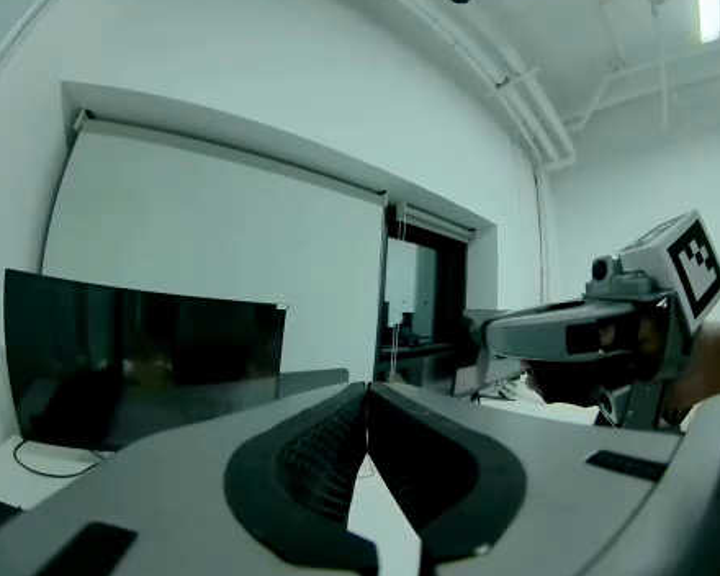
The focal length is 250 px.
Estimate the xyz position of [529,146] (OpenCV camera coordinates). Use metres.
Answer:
(1.894, -1.548, 2.147)

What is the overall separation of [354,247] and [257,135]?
2.047 feet

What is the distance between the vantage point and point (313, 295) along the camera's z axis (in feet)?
3.27

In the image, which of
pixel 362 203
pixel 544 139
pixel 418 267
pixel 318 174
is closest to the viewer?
pixel 318 174

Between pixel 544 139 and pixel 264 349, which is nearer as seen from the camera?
pixel 264 349

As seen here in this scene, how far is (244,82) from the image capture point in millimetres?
686

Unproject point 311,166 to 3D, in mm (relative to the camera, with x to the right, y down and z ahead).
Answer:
(-213, -529, 985)

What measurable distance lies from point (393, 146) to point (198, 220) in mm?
929

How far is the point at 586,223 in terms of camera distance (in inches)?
81.90

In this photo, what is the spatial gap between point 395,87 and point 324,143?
2.329 feet

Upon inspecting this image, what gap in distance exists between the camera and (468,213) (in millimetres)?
1461

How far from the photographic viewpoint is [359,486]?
2.039 ft

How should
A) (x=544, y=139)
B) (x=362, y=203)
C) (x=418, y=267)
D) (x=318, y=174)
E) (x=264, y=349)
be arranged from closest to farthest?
(x=264, y=349), (x=318, y=174), (x=362, y=203), (x=418, y=267), (x=544, y=139)

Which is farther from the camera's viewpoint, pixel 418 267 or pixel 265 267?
pixel 418 267

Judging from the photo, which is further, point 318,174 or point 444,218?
point 444,218

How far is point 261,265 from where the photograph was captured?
2.884 feet

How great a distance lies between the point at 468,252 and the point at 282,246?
1.43 m

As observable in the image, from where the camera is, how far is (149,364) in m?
0.42

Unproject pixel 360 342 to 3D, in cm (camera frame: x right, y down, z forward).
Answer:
(0.4, 25.5, 113.6)

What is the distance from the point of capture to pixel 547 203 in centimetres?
234.2

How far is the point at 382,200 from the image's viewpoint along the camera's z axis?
1212 millimetres

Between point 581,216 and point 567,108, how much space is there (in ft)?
4.13

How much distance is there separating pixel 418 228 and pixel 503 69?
5.684 feet
